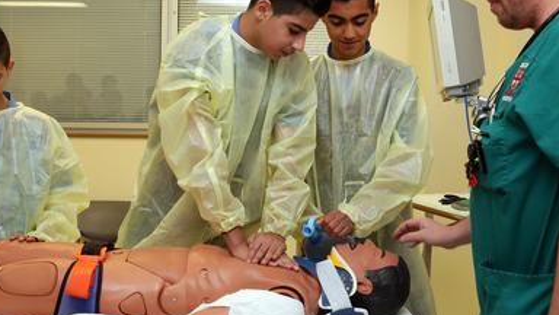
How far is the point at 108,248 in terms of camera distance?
184 cm

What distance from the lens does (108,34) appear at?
3894mm

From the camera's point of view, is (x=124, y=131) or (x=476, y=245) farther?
(x=124, y=131)

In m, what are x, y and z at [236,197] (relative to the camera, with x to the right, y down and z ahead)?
(-0.13, 0.12, 1.87)

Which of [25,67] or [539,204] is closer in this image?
[539,204]

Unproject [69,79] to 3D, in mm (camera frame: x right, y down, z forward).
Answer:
(-1334, -493, 3908)

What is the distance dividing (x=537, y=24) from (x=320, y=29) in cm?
289

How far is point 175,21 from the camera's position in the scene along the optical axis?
3878 millimetres

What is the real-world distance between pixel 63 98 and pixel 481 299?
10.6ft

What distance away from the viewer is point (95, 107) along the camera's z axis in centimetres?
393

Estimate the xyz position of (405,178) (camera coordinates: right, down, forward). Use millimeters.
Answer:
(371, 61, 1897)

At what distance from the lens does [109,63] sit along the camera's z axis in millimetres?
3914

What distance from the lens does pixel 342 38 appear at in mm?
2002

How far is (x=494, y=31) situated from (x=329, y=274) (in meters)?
2.21

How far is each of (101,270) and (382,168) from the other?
34.0 inches

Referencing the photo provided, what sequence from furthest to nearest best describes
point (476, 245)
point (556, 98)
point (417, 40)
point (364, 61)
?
point (417, 40), point (364, 61), point (476, 245), point (556, 98)

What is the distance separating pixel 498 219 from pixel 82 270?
41.5 inches

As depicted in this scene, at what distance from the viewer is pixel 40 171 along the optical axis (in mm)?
1995

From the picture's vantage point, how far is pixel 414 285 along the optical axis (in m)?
2.13

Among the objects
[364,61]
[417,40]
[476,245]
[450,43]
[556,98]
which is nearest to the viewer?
[556,98]

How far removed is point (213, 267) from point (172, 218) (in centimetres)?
28

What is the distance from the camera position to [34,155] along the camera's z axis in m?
1.99

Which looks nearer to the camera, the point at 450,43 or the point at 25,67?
the point at 450,43
